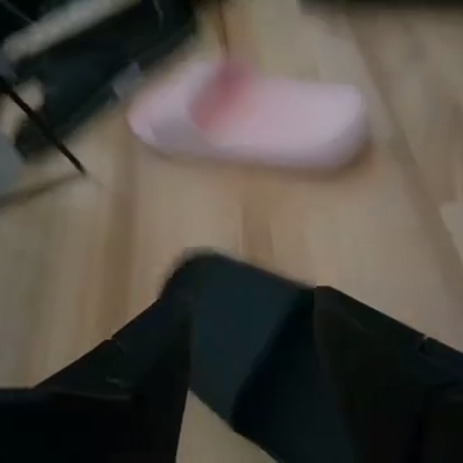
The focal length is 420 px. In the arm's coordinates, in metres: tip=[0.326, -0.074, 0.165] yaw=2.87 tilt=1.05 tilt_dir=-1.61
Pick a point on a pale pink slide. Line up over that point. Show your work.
Pale pink slide: pixel (226, 113)
Going straight down, the gripper lands at: (349, 441)
Gap right in the image ≈ -0.053 m
Gap up in the image ≈ 0.276 m
Image right, in the arm's axes = (cos(yaw), sin(yaw)) = (cos(2.87), sin(2.87)) = (-0.963, 0.268)
Image up, in the arm's axes = (-sin(yaw), cos(yaw)) = (-0.268, -0.963)
Move = gap right · image right + gap up · image up = -0.053 · (-0.963, 0.268) + 0.276 · (-0.268, -0.963) = (-0.023, -0.280) m
Goal = tip + move = (0.326, -0.074) + (-0.023, -0.280) = (0.303, -0.354) m
Distance to move = √((-0.023)² + (-0.280)²) = 0.281 m
Lined up already (within 0.02 m)? 0.281 ≥ 0.02, so no
